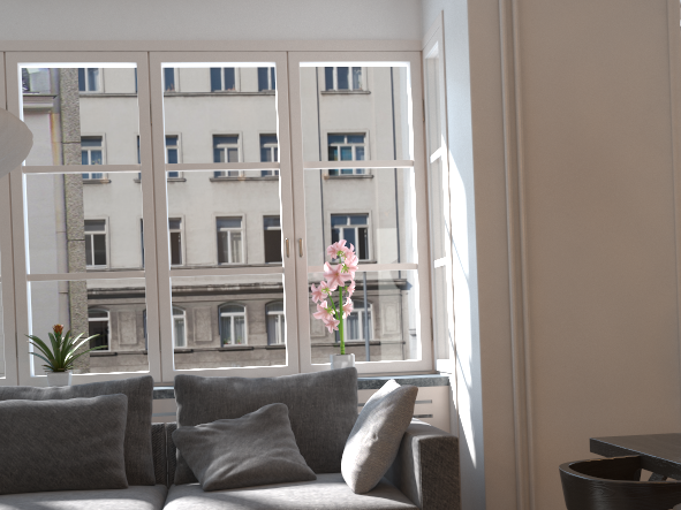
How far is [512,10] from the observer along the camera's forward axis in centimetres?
439

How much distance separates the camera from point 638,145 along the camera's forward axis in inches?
175

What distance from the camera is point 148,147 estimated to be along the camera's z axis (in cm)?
514

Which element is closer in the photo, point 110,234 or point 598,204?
point 598,204

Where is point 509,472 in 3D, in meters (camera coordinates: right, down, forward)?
(0.72, 0.93, 4.26)

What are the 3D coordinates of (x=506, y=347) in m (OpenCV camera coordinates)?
(0.71, 0.39, 4.30)

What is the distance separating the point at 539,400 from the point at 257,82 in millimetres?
56993

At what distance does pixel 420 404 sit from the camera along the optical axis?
16.0 feet

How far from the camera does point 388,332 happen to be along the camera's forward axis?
57.6 metres

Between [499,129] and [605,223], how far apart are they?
0.61m

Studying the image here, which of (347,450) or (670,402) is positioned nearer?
(347,450)

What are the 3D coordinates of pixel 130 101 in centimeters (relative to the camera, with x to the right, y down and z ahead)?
(-1221, -887, 6065)

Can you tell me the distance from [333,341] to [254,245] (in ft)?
23.8

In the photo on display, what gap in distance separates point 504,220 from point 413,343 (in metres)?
53.3

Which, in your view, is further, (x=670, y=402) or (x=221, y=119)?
(x=221, y=119)

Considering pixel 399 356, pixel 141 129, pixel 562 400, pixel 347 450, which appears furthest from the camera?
pixel 399 356

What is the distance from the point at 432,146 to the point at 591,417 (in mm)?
12266

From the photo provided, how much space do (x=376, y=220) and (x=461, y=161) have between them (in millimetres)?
53951

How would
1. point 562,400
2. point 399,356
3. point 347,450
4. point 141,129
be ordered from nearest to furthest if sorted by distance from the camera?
point 347,450, point 562,400, point 141,129, point 399,356

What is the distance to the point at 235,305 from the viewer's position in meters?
59.1

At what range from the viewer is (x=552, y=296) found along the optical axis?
434 centimetres

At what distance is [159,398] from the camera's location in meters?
4.74

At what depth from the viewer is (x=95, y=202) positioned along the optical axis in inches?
2378
